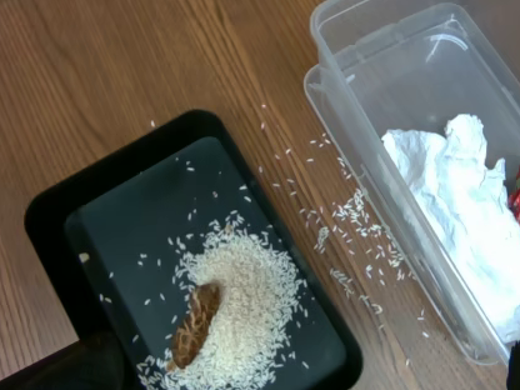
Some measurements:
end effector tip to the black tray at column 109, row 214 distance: 0.343 metres
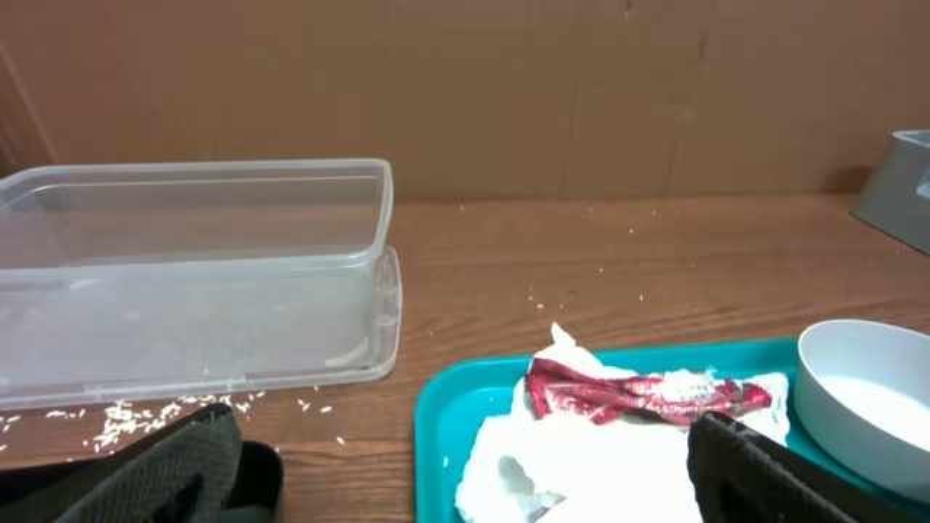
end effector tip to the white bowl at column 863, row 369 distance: 0.365 metres
